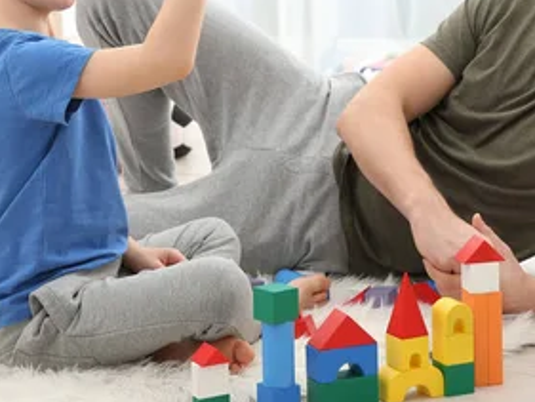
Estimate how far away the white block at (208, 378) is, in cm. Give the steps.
Opposite edges: (190, 382), (231, 382)
Physical size ≈ 3.9 cm
Apparent size = 231 − 190 = 41 px
Focal length ≈ 1350 px
Depth = focal length × physical size / apparent size = 1350 × 3.9 / 41 = 128.4 cm
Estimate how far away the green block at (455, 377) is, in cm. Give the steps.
Opposite edges: (434, 365), (474, 365)
Physical size ≈ 4.3 cm
Apparent size = 474 − 434 = 40 px
Depth = focal length × physical size / apparent size = 1350 × 4.3 / 40 = 145.1 cm
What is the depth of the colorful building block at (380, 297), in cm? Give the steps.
Opposite edges: (365, 296), (396, 296)
Physical size ≈ 4.1 cm
Apparent size = 396 − 365 = 31 px
Depth = focal length × physical size / apparent size = 1350 × 4.1 / 31 = 178.5 cm
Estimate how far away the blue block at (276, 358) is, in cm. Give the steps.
Opposite edges: (277, 324), (278, 387)
Physical size ≈ 6.3 cm
Apparent size = √((278 − 277)² + (387 − 324)²) = 63 px
Depth = focal length × physical size / apparent size = 1350 × 6.3 / 63 = 135.0 cm
